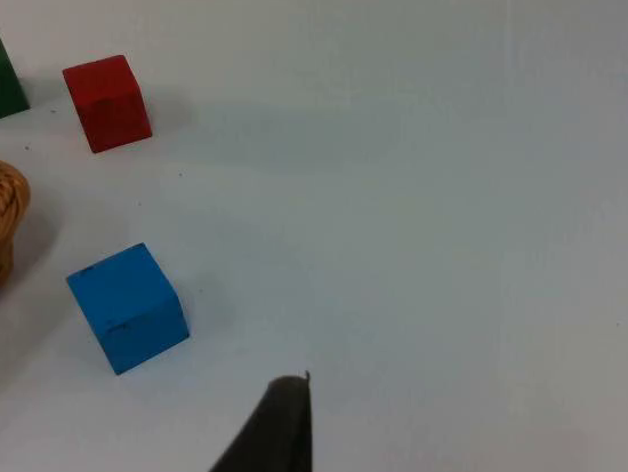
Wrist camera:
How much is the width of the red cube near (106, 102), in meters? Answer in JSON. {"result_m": 0.049}
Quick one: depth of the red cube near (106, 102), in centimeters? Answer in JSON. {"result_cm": 52.3}
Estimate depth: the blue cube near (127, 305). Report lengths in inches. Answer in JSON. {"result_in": 15.8}
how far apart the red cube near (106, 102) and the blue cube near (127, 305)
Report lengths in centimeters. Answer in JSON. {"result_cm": 19.3}
